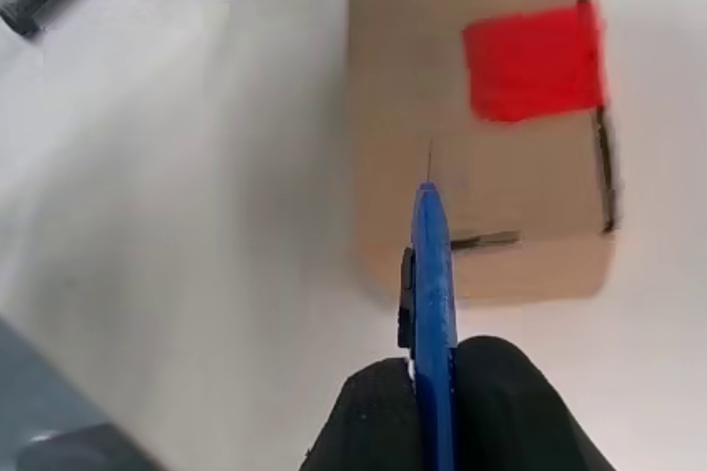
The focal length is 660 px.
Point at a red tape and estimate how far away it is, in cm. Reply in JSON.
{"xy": [533, 64], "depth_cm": 24.7}
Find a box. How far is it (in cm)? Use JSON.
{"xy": [558, 173], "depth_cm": 23.1}
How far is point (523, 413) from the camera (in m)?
0.070
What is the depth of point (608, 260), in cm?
24.8
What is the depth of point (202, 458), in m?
0.312
